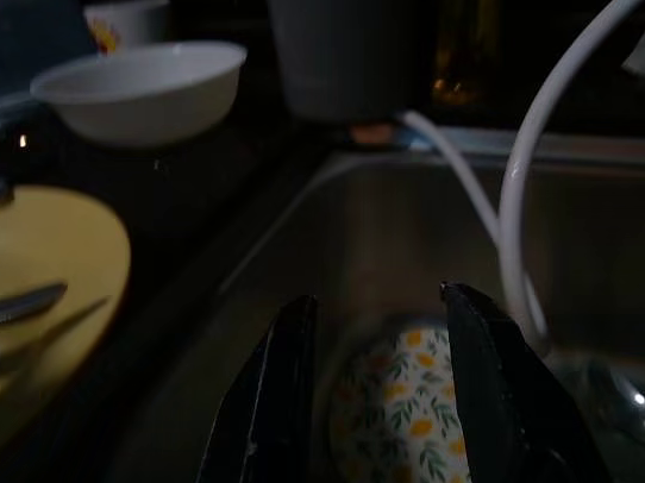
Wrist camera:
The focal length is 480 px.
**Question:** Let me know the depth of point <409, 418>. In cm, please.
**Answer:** Depth: 36.8 cm.

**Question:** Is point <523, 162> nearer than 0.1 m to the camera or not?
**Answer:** no

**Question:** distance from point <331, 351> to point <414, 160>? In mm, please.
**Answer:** ~172 mm

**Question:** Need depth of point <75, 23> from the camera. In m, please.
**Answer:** Estimated at 0.486 m.

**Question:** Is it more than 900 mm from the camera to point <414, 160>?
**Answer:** no

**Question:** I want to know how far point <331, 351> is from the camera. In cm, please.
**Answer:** I'd say 40.0 cm.

